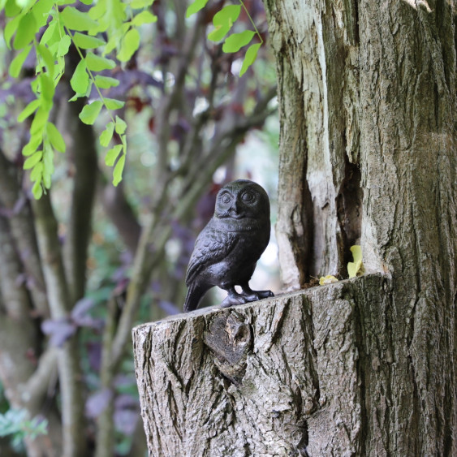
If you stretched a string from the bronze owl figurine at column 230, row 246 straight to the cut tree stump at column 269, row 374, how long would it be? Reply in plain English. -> About 13.8 cm apart.
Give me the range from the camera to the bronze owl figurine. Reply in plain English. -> The camera is 78.4 cm from the bronze owl figurine.
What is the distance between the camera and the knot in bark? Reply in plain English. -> Roughly 74.7 cm from the viewpoint.
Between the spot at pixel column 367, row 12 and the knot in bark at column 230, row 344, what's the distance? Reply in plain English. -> Roughly 35.8 cm.
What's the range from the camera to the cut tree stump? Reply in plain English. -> The depth is 73.1 cm.
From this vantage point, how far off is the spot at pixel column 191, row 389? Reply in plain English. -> 76.1 cm or so.
